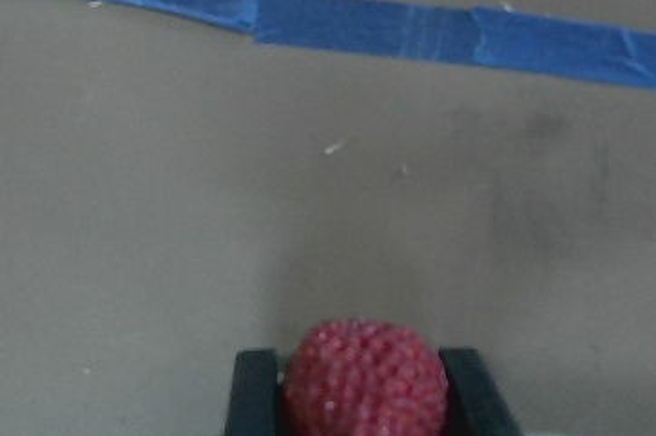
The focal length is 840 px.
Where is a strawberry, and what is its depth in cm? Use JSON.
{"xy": [365, 388], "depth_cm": 13.3}
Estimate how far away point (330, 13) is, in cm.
15.0
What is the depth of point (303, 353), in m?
0.14
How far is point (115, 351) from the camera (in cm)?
16.2
